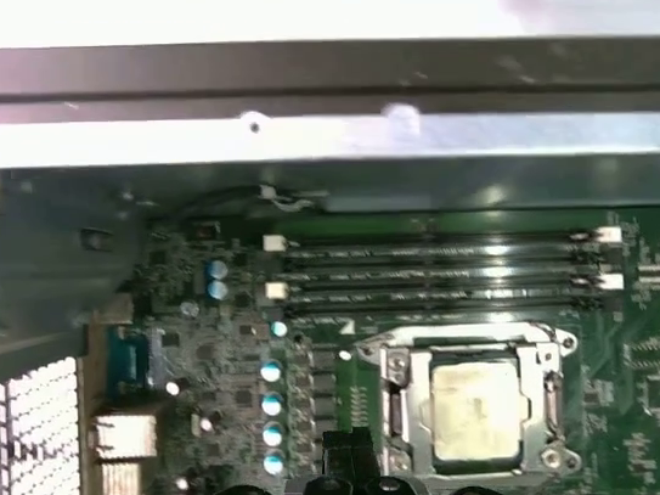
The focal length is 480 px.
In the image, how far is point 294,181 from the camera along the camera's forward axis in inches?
6.84

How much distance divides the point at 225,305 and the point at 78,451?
0.268 feet

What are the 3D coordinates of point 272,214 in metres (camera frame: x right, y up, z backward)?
(-0.026, 0.015, -0.220)

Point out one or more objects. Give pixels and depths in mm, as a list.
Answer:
- cpu cover (399, 394): 217 mm
- thin metal lever (468, 326): 223 mm

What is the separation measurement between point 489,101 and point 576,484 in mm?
219

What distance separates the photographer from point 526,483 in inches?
8.68

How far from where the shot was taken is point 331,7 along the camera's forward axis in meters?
0.252

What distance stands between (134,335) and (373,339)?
10.9 cm

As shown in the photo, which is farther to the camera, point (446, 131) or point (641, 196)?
point (641, 196)

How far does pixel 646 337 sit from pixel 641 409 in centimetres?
3.4

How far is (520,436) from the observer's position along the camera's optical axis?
0.217m

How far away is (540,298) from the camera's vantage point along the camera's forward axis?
0.738 feet

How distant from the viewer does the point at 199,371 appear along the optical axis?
21.8 centimetres

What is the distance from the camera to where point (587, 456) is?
0.736 ft

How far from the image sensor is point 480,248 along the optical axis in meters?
0.225

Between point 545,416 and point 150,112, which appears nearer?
point 150,112

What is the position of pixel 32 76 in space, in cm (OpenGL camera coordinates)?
(-4.6, 2.7, -7.4)
